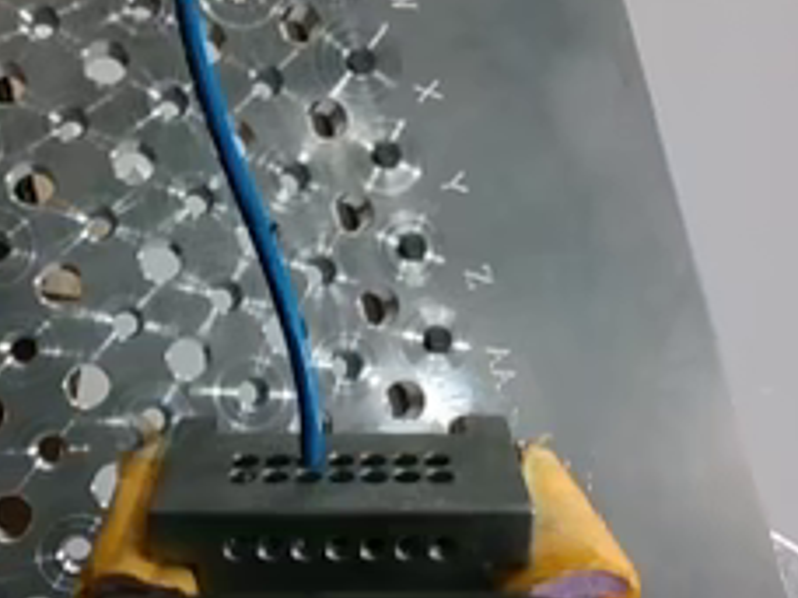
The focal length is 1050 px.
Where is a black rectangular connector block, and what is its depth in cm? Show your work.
Position in the image: (407, 519)
Endpoints: (151, 507), (526, 503)
Size in the image = sqrt((526 - 151)**2 + (507 - 503)**2) = 375 px
Actual size ~ 3.9 cm
Depth = focal length * actual size / size in the image = 1050 * 3.9 / 375 = 10.9 cm
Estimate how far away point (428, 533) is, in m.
0.108
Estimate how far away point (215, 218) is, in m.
0.208
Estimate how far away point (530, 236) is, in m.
0.222
